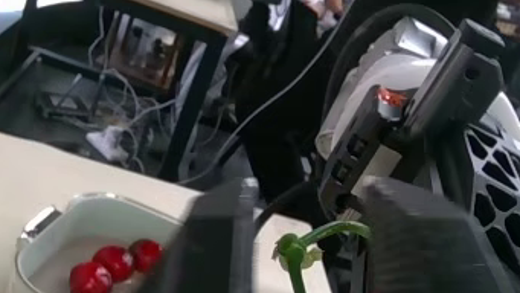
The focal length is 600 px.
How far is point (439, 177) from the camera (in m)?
0.16
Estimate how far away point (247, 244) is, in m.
0.08
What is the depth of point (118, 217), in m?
0.50
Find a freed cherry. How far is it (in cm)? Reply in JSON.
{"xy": [92, 283], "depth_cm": 42.2}
